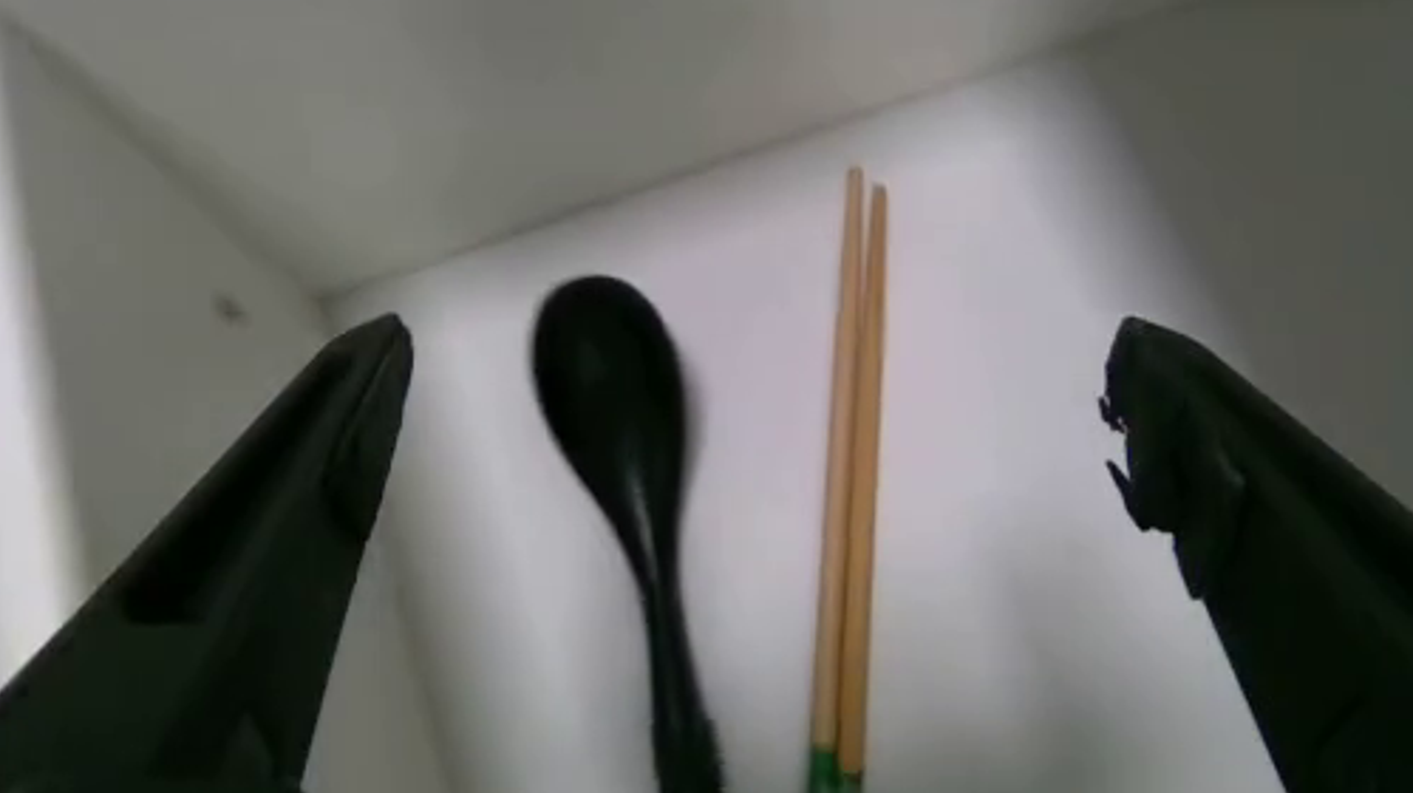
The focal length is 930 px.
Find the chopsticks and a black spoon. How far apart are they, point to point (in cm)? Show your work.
Chopsticks: at (850, 511), depth ≈ 23.4 cm
Black spoon: at (621, 426), depth ≈ 22.5 cm
Difference in the image plane ≈ 6.1 cm
Depth difference = 23.4 - 22.5 = 0.9 cm
Straight-line distance = √(difference in the image plane² + depth difference²) = √(6.1² + 0.9²) = 6.2 cm
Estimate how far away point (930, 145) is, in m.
0.259
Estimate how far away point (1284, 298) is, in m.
0.241
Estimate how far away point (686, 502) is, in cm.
23.7
